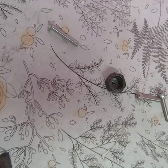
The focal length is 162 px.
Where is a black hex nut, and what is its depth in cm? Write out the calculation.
Location: (114, 81)
Endpoints: (105, 83), (125, 83)
Span in pixels = 125 - 105 = 20 px
True span ≈ 2.4 cm
Depth = focal length · true span / span in pixels = 162 · 2.4 / 20 = 19.4 cm
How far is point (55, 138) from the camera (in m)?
0.166
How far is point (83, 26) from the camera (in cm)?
19.7
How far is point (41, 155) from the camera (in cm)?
16.0
